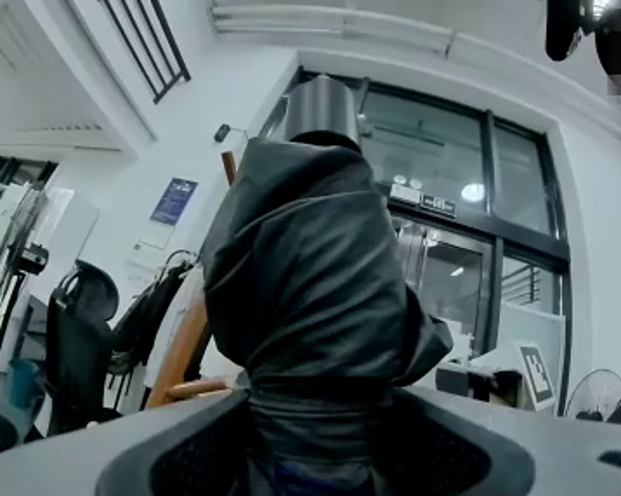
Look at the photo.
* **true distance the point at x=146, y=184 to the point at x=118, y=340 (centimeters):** 142
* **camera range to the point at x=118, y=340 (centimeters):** 141
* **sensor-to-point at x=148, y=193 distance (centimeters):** 212
